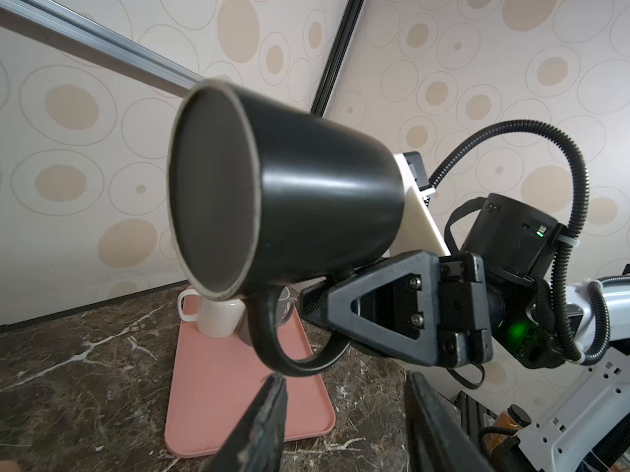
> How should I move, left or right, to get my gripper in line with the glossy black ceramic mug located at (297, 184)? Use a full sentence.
Relative to the end effector, the glossy black ceramic mug located at (297, 184) falls on the left.
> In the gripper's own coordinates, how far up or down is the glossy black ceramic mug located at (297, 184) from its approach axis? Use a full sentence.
On the wrist cam picture, the glossy black ceramic mug located at (297, 184) is away from where the fingers aim, vertically, by 6.2 cm up.
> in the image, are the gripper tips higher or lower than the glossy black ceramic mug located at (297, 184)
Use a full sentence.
The gripper tips are lower in the image.
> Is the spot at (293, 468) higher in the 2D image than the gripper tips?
No.
